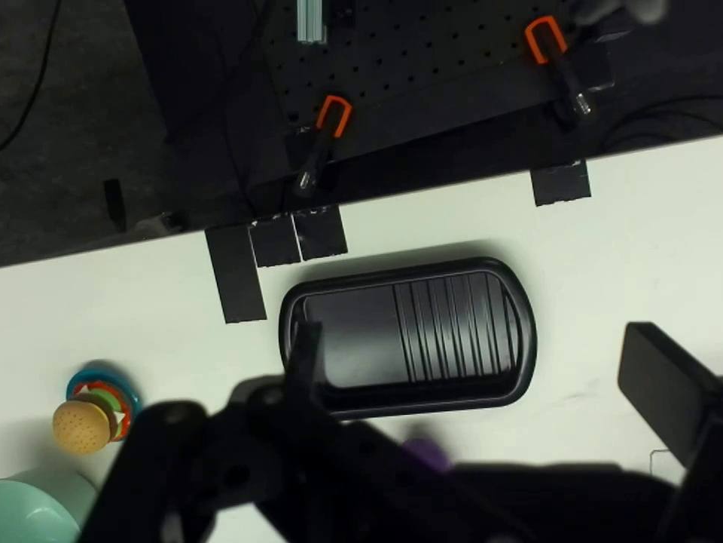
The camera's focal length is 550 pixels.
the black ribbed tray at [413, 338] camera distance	58 centimetres
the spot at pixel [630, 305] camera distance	53 centimetres
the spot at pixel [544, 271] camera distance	54 centimetres
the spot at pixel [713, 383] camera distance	12 centimetres
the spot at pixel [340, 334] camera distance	59 centimetres
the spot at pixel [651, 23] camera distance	47 centimetres
